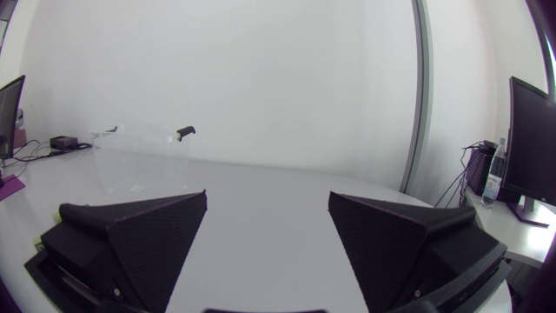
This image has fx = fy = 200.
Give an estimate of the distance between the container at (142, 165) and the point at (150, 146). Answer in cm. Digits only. 5.9
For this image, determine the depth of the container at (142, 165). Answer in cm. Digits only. 38.6
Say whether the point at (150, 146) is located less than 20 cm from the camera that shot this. no
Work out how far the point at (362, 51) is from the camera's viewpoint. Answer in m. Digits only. 0.719
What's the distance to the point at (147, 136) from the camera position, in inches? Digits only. 14.2
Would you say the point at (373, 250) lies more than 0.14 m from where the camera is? no
